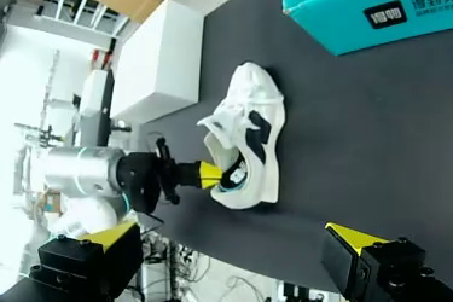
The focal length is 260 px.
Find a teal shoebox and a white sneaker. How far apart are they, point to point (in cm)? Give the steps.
Teal shoebox: pixel (413, 6), depth ≈ 24.2 cm
White sneaker: pixel (247, 123), depth ≈ 44.9 cm
Gap across the image ≈ 26.0 cm
Depth gap = 44.9 - 24.2 = 20.7 cm
Distance = sqrt(gap across the image^2 + depth gap^2) = sqrt(26.0^2 + 20.7^2) = 33.2 cm
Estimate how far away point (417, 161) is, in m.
0.297
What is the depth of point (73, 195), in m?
0.452
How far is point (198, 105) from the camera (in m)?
0.703
